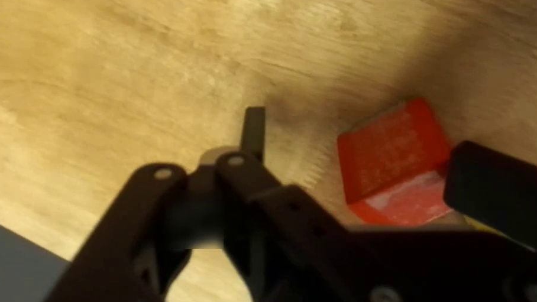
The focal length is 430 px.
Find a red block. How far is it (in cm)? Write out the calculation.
Position in the image: (394, 152)
Edge pixels: (345, 194), (449, 147)
Apparent span = sqrt((449 - 345)^2 + (194 - 147)^2) = 114 px
True span ≈ 4.0 cm
Distance from the camera = focal length * true span / apparent span = 430 * 4.0 / 114 = 15.1 cm
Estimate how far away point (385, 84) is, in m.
0.17
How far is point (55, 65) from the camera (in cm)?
20.5
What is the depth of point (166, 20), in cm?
18.6
